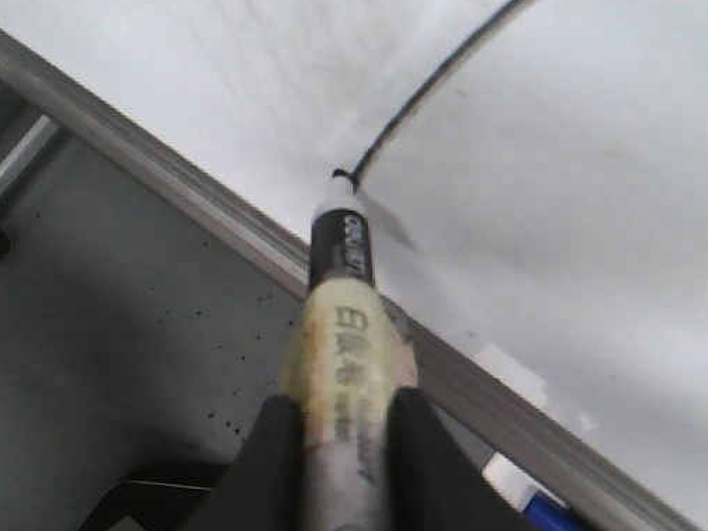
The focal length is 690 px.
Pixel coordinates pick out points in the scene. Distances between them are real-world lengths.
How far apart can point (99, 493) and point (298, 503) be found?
3.513 feet

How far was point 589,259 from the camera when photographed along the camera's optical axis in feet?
0.525

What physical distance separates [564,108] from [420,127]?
0.036 metres

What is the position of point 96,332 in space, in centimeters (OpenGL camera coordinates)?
(-42.3, -10.9, -112.5)

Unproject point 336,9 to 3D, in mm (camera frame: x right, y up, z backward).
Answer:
(-4, 62, -166)

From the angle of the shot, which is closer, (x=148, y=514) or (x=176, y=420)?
(x=148, y=514)

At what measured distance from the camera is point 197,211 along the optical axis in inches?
9.01

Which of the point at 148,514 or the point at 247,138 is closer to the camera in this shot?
the point at 247,138

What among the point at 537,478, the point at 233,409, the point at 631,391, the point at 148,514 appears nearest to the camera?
the point at 631,391

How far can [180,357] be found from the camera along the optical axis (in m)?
1.091

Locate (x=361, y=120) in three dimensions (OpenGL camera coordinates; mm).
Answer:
(2, 38, -178)

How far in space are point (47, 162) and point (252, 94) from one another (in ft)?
3.780

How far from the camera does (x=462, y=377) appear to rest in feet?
0.652

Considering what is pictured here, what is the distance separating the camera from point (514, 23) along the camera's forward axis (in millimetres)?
143

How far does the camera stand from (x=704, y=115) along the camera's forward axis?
132mm

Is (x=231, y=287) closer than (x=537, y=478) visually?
No

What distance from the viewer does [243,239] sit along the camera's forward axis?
0.732ft

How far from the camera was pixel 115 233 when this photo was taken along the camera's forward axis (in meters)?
1.166

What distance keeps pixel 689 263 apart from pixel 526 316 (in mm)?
43

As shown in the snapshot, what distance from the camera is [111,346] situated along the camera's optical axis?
111.4 cm

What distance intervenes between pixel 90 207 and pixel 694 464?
1.158 meters

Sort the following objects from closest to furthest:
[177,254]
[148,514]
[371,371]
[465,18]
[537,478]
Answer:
[371,371]
[465,18]
[537,478]
[148,514]
[177,254]

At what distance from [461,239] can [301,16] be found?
0.228 ft
